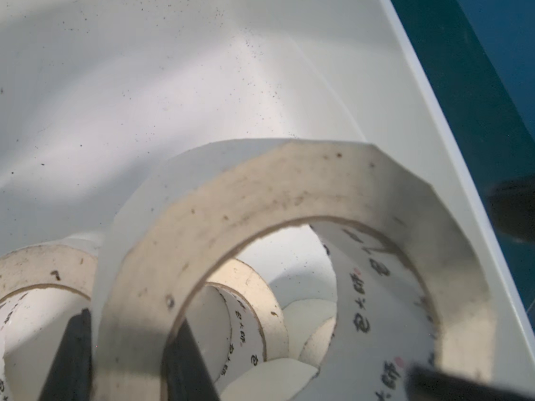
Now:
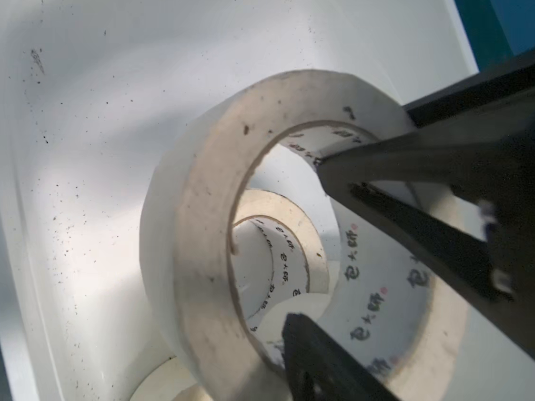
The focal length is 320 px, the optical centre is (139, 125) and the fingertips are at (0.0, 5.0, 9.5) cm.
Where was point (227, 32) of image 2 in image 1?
[150, 63]
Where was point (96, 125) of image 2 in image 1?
[2, 202]
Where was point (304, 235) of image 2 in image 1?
[253, 293]
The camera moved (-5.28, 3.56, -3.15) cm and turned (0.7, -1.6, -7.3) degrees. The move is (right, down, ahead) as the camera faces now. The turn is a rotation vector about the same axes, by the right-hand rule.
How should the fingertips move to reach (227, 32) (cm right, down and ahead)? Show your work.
Match in image 1: (150, 63)
Lens distortion: small
Corrected for the turn = (150, 63) rotated by (-0.7, 1.6, 7.3) degrees = (166, 69)
Disparity in x = 166 - 227 = -61 px
Pixels from centre = 166 - 139 = 27 px
Depth = (focal length * move right - pixels from centre * move ahead) / disparity = (320 * (-5.28) - 27 * (-3.15)) / (-61) = (-1689.6 - (-85.05)) / (-61) = -1604.55 / (-61) = 26.3 cm
Right of the camera ~ 7.1 cm
Down from the camera ~ -7.2 cm
Offset = (right, down, depth) - fingertips = (7.1, -7.2, 26.3) - (0.0, 5.0, 9.5) = (7.1, -12.2, 16.8) cm
Would the fingertips close on that exact spot? no
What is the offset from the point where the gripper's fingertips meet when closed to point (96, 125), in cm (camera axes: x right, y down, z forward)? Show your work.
Match in image 1: (2, 202)
Lens distortion: small
Corrected for the turn = (2, 202) rotated by (-0.7, 1.6, 7.3) degrees = (3, 188)
Disparity in x = 3 - 96 = -93 px
Pixels from centre = 3 - 139 = -136 px
Depth = (focal length * move right - pixels from centre * move ahead) / disparity = (320 * (-5.28) - (-136) * (-3.15)) / (-93) = (-1689.6 - 428.4) / (-93) = -2118 / (-93) = 22.8 cm
Right of the camera = (x - centre x) * depth / focal length = (96 - 139) * 22.8 / 320 = -3.1 cm
Down from the camera = (y - centre y) * depth / focal length = (125 - 125) * 22.8 / 320 = 0.0 cm
Offset = (right, down, depth) - fingertips = (-3.1, 0.0, 22.8) - (0.0, 5.0, 9.5) = (-3.1, -5.0, 13.3) cm
Would the fingertips close on that exact spot? no
